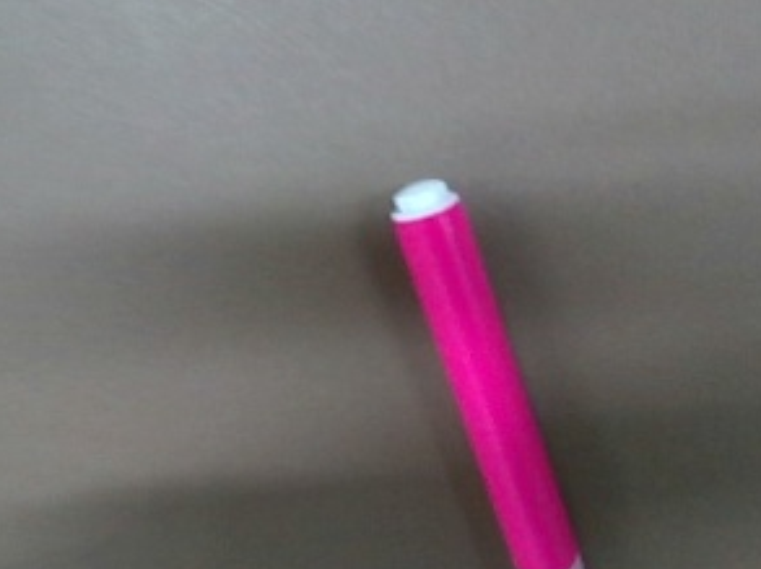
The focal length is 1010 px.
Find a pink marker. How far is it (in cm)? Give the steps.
Location: (484, 401)
Endpoints: (466, 433), (532, 410)
Span in pixels = √((532 − 466)² + (433 − 410)²) = 70 px
Actual span ≈ 1.6 cm
Distance = focal length × actual span / span in pixels = 1010 × 1.6 / 70 = 23.1 cm
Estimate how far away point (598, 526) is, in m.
0.25
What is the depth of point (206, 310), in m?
0.23
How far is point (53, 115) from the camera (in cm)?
22.0
